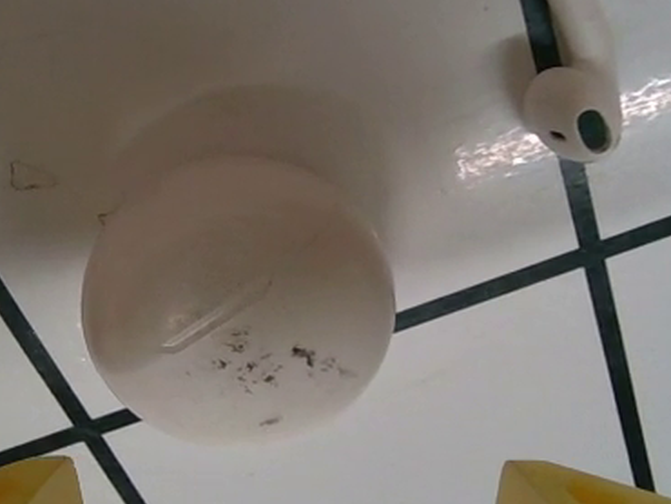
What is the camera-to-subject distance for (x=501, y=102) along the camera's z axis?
117 mm

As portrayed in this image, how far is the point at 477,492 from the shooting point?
155mm

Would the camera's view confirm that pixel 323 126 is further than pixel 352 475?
No

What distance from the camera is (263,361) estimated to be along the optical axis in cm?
10.9

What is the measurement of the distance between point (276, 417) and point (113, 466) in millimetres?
47

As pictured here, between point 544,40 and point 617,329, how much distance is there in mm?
58

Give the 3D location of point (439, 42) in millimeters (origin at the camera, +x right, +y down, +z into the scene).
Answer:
(16, -32, 111)

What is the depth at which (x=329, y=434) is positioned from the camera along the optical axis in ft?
0.47

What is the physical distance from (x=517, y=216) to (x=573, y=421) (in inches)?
1.92

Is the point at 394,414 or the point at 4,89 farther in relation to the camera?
the point at 394,414

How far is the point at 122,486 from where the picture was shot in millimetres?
144

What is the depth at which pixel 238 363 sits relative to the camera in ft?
0.36

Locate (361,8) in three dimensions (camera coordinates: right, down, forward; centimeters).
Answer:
(0.4, -3.7, 10.7)

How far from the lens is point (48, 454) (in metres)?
0.14

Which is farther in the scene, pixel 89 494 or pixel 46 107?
pixel 89 494

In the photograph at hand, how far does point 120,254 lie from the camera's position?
106mm

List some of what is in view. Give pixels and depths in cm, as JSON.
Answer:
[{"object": "round pale disc", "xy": [238, 298], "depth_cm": 10.6}]

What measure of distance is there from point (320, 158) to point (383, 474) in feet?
0.23
